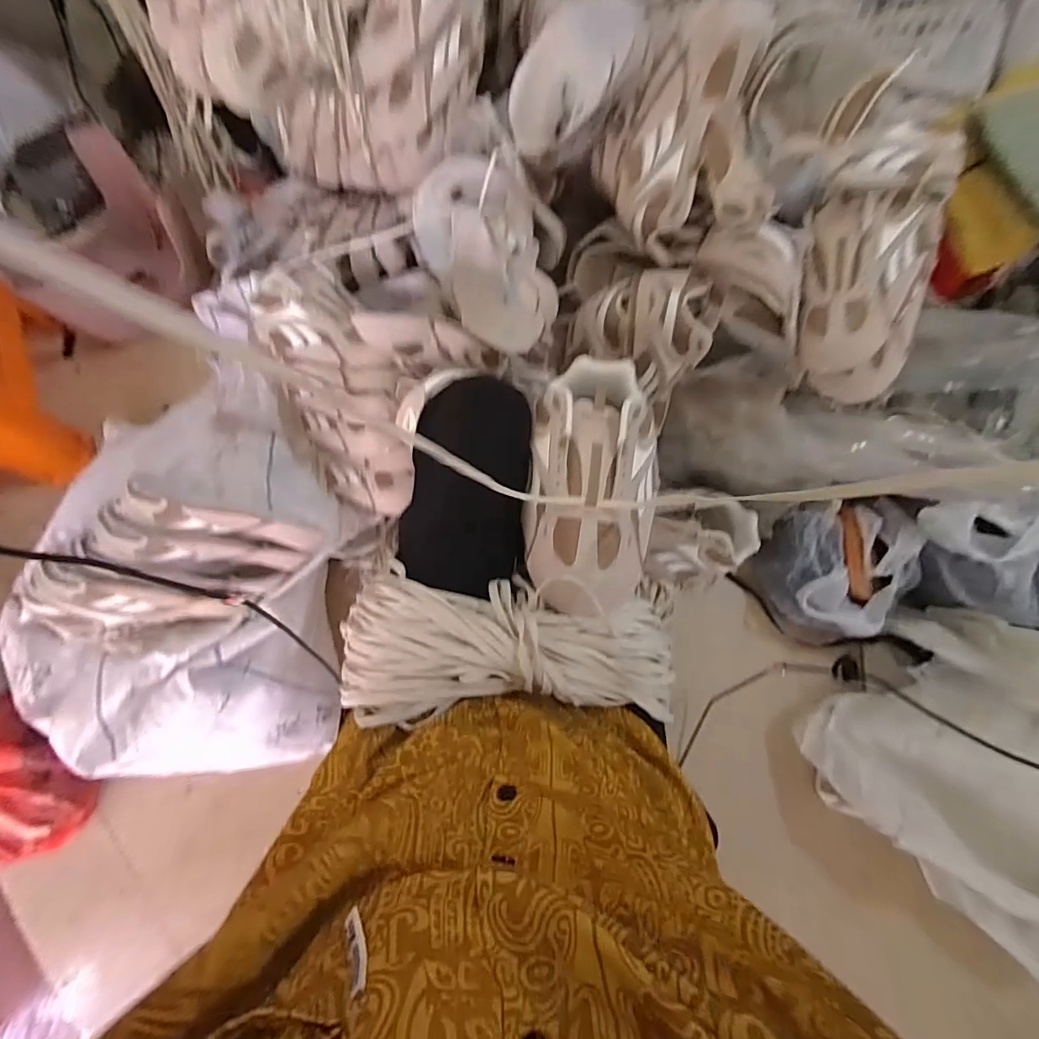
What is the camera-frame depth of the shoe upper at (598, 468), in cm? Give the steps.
Opposite edges: (601, 359), (573, 615)
True size parallel to the image plane: about 25.3 cm
Size in pixels = sqrt((601 - 573)^2 + (615 - 359)^2) = 258 px
Focal length: about 480 px
Depth = focal length * true size / size in pixels = 480 * 25.3 / 258 = 47.1 cm
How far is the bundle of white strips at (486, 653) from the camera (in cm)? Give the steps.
Opposite edges: (343, 642), (669, 642)
True size parallel to the image plane: about 28.6 cm
Size in pixels = 669 - 343 = 326 px
Depth = focal length * true size / size in pixels = 480 * 28.6 / 326 = 42.1 cm
